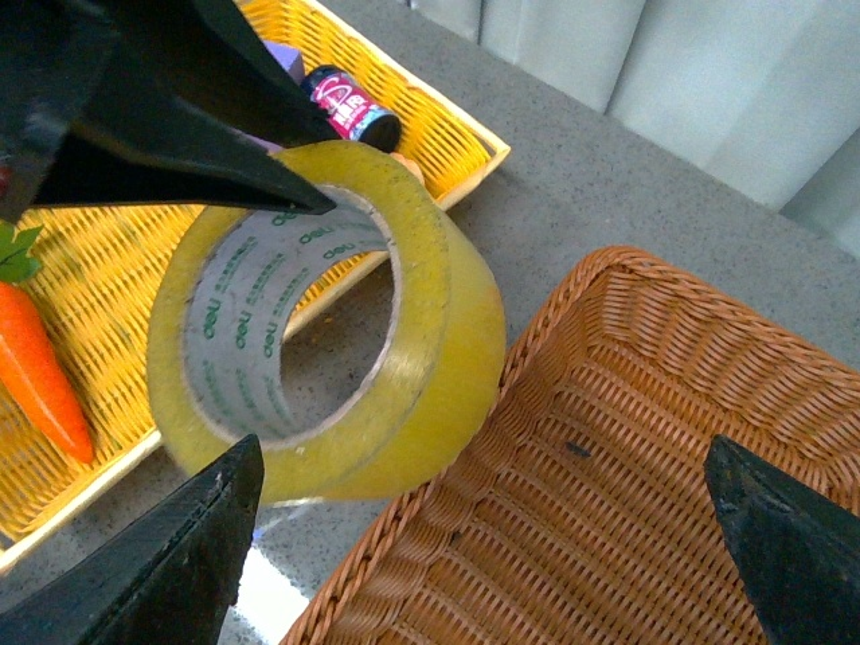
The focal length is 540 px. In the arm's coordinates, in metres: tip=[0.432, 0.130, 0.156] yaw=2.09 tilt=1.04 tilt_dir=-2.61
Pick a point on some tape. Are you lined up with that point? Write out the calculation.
Tape: at (243, 268)
Where the gripper would land if lowered vertically: (444, 569)
Gap right in the picture ≈ -0.075 m
Gap up in the picture ≈ 0.080 m
Picture right, in the arm's axes = (cos(yaw), sin(yaw)) = (cos(2.09), sin(2.09)) = (-0.496, 0.868)
Picture up, in the arm's axes = (-sin(yaw), cos(yaw)) = (-0.868, -0.496)
Move = gap right × picture right + gap up × picture up = -0.075 × (-0.496, 0.868) + 0.080 × (-0.868, -0.496) = (-0.032, -0.105) m
New position = tip + move = (0.432, 0.130) + (-0.032, -0.105) = (0.400, 0.025) m
Distance to move = √((-0.032)² + (-0.105)²) = 0.110 m
Lined up (within 0.02 m)? 0.110 ≥ 0.02, so no
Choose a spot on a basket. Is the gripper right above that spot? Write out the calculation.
Basket: at (569, 530)
Where the gripper would land if lowered vertically: (444, 569)
Gap right in the picture ≈ 0.072 m
Gap up in the picture ≈ 0.022 m
Picture right, in the arm's axes = (cos(yaw), sin(yaw)) = (cos(2.09), sin(2.09)) = (-0.496, 0.868)
Picture up, in the arm's axes = (-sin(yaw), cos(yaw)) = (-0.868, -0.496)
Move = gap right × picture right + gap up × picture up = 0.072 × (-0.496, 0.868) + 0.022 × (-0.868, -0.496) = (-0.055, 0.052) m
New position = tip + move = (0.432, 0.130) + (-0.055, 0.052) = (0.377, 0.182) m
Distance to move = √((-0.055)² + 0.052²) = 0.076 m
Lined up (within 0.02 m)? 0.076 ≥ 0.02, so no
